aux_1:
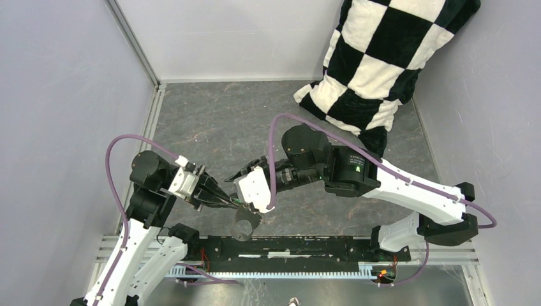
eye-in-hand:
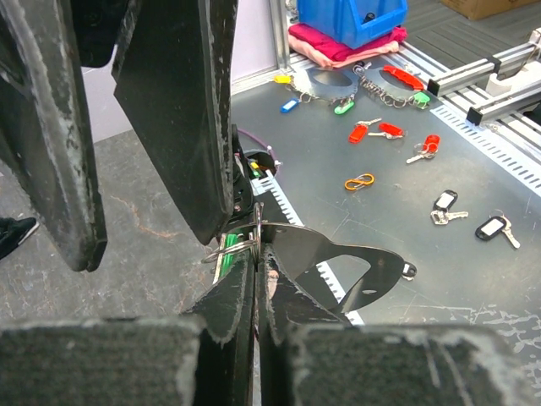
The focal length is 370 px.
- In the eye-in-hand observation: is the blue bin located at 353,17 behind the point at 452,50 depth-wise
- No
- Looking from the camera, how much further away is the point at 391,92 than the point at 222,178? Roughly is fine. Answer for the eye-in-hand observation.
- 66 centimetres
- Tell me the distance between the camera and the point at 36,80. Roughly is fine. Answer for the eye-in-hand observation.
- 6 centimetres
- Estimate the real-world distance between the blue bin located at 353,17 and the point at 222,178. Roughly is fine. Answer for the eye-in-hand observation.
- 82 centimetres
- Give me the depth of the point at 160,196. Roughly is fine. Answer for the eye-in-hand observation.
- 66 centimetres
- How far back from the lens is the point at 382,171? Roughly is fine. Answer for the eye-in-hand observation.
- 63 centimetres
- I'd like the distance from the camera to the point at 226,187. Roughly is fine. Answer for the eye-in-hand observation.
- 10 centimetres
